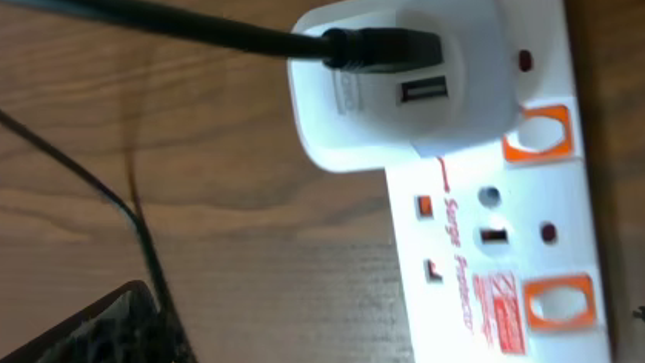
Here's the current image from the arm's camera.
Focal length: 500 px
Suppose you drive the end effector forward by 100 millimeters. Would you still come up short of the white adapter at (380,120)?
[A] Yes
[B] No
[B]

